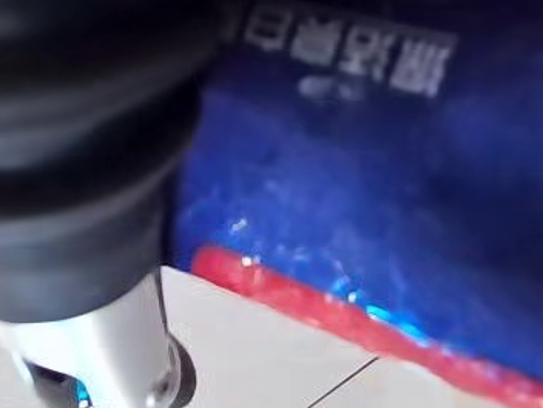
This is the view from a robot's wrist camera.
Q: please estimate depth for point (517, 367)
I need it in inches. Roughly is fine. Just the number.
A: 3
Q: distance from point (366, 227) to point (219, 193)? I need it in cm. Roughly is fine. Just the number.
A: 3
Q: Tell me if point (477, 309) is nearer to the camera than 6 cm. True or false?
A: False.
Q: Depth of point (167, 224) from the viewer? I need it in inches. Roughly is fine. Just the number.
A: 3
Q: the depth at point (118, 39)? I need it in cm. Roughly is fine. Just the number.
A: 6
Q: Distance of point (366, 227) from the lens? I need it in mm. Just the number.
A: 76
